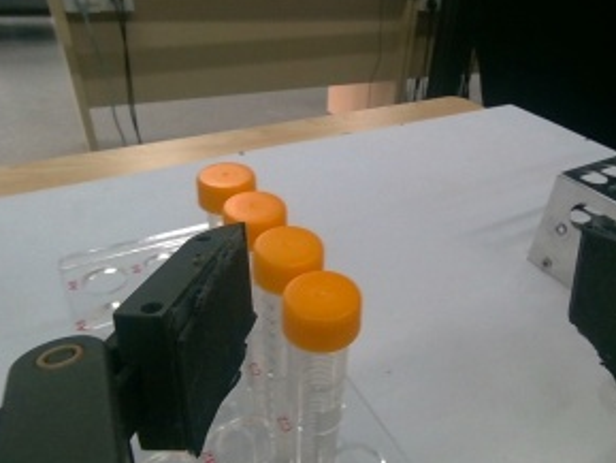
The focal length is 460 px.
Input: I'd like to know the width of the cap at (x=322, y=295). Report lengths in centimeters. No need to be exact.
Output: 2 centimeters
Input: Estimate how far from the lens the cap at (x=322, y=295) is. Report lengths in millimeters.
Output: 120 millimeters
